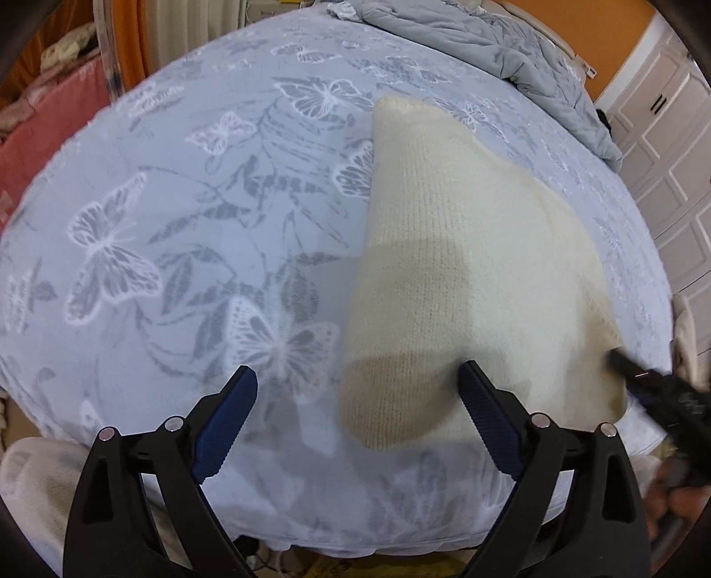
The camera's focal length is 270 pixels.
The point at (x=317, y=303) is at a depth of 0.172 meters.
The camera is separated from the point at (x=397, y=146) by 0.183 meters.
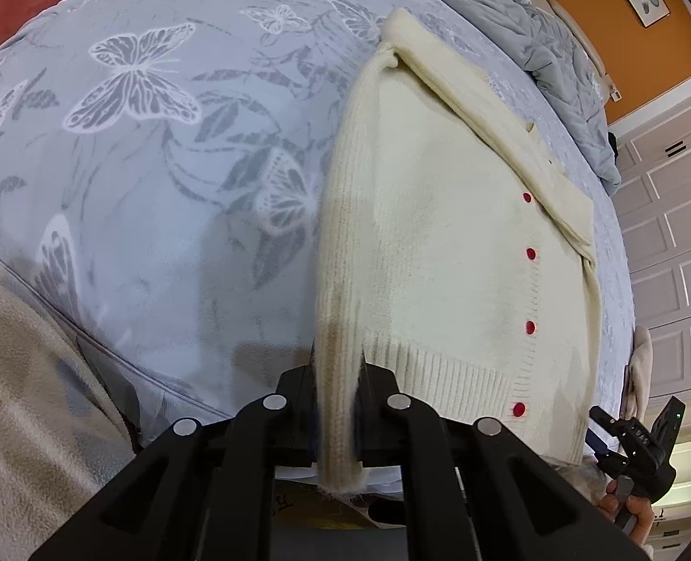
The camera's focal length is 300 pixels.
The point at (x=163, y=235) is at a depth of 0.125 meters.
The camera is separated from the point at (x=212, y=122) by 0.149 meters.
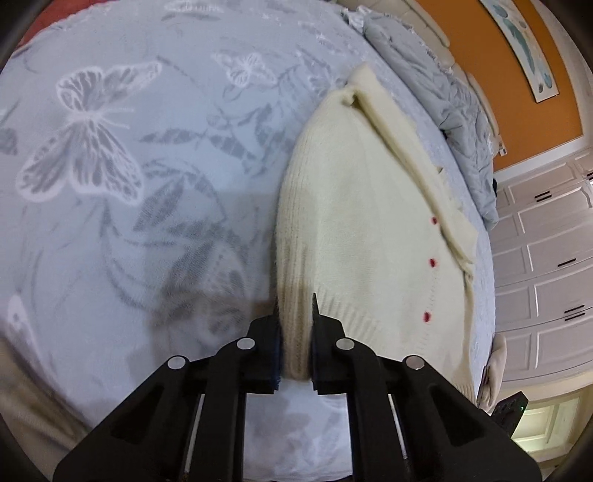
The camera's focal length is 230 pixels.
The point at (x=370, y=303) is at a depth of 0.177 meters.
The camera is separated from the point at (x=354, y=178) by 0.203 meters.
